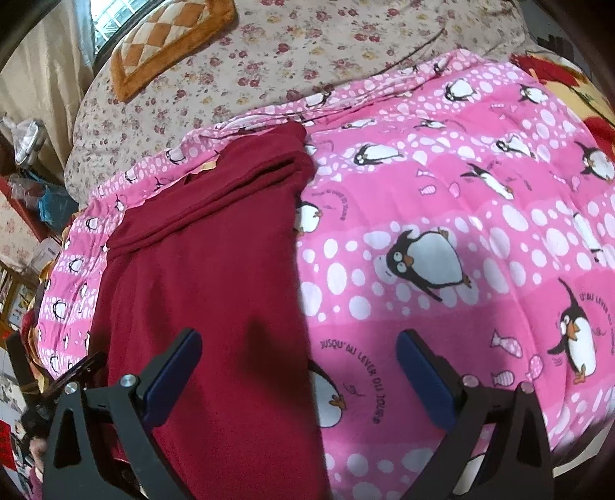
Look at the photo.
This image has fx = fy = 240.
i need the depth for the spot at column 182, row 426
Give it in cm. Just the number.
12.4
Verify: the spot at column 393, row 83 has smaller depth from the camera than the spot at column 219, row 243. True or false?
False.
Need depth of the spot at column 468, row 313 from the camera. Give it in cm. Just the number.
10.6
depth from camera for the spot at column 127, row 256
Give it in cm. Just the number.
30.4
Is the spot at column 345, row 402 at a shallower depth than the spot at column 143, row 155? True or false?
True.
